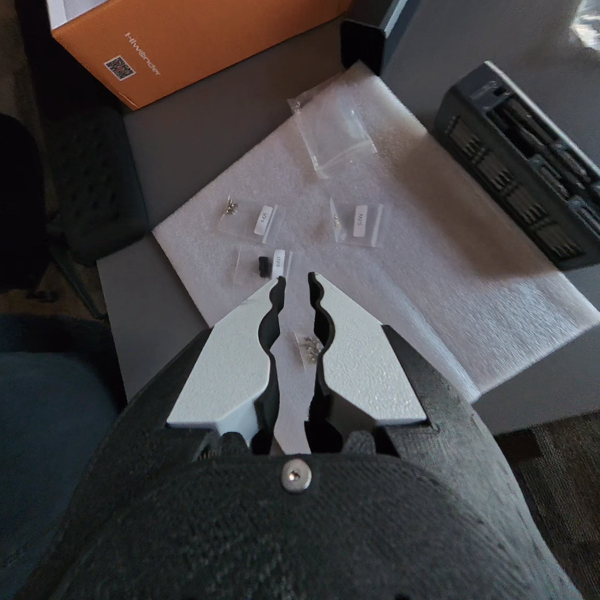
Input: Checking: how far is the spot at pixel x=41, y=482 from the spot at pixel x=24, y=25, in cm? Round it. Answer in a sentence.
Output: The distance separating the spot at pixel x=41, y=482 and the spot at pixel x=24, y=25 is roughly 54 centimetres.
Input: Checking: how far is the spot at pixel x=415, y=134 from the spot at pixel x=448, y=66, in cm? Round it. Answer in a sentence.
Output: The distance separating the spot at pixel x=415, y=134 and the spot at pixel x=448, y=66 is roughly 7 centimetres.
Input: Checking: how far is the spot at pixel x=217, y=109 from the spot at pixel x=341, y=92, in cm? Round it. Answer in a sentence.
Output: The distance separating the spot at pixel x=217, y=109 and the spot at pixel x=341, y=92 is roughly 14 centimetres.
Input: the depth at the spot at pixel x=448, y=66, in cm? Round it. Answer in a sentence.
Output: Measured from the camera, the spot at pixel x=448, y=66 is 24 centimetres away.
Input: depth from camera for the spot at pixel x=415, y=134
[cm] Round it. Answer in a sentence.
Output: Along the camera's viewing axis, the spot at pixel x=415, y=134 is 23 centimetres out.
